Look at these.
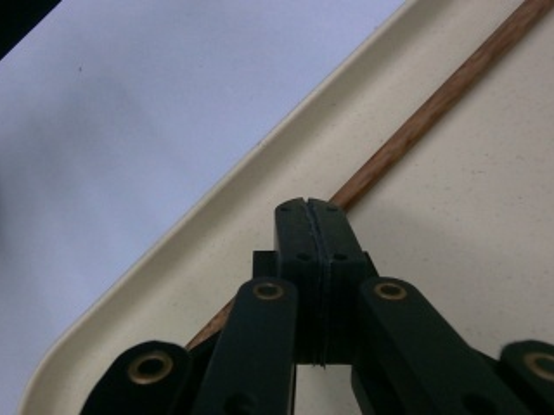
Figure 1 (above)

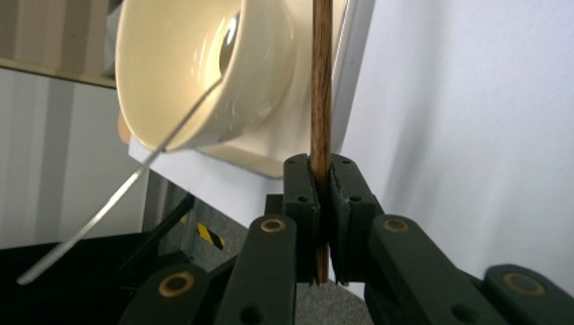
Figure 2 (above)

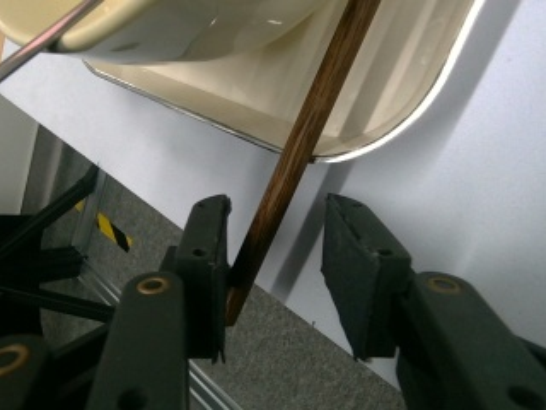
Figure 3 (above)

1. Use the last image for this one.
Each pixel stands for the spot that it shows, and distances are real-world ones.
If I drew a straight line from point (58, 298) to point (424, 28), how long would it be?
Roughly 47.0 inches in a straight line.
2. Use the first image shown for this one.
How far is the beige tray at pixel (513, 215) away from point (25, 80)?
roughly 10.8 inches
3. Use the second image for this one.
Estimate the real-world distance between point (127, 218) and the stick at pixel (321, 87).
I'd say 60.0 inches.
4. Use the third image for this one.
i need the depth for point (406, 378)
Roughly 2.6 inches.
